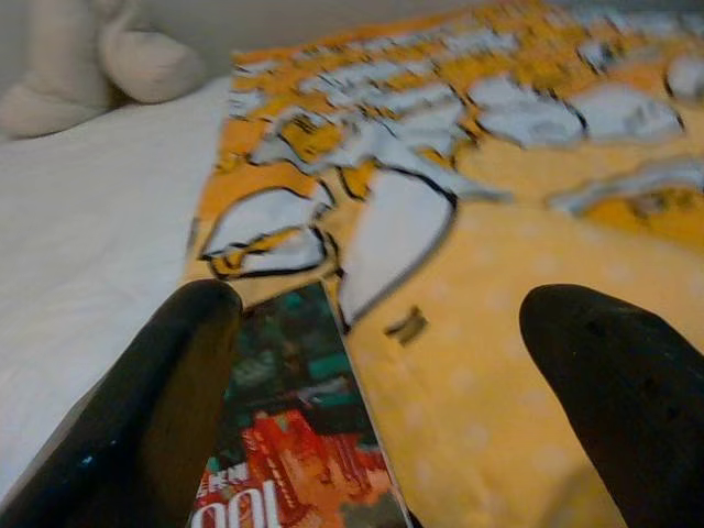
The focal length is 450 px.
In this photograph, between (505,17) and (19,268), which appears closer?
(19,268)

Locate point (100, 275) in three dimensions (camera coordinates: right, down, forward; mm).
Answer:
(-256, 14, 452)

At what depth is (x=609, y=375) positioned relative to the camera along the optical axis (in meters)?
0.075

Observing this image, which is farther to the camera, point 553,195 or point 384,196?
point 553,195

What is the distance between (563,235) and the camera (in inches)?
9.00

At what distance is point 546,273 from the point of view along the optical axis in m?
0.211

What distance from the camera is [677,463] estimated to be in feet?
0.206

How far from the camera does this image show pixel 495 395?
195 mm

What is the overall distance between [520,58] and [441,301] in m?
0.607

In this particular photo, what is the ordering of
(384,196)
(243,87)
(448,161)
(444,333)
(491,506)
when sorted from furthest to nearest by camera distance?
(243,87)
(448,161)
(384,196)
(444,333)
(491,506)

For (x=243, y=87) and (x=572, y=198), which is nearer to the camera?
(x=572, y=198)

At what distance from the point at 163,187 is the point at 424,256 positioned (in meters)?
0.477

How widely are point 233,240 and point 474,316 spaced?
0.271 meters

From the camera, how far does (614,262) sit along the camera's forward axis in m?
0.210

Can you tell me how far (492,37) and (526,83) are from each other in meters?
0.297

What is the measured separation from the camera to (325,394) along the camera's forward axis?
237 millimetres

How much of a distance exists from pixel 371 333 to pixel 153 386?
0.613 ft

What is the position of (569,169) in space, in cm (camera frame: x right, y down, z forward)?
(19.1, -8.1, 39.3)

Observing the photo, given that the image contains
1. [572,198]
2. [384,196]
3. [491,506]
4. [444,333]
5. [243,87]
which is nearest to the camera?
[491,506]

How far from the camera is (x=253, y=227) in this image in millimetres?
427

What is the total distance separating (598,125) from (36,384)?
1.804 ft

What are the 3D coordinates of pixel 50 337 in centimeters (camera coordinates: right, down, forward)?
(-26.1, 6.5, 38.5)

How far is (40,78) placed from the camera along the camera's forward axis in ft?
3.159
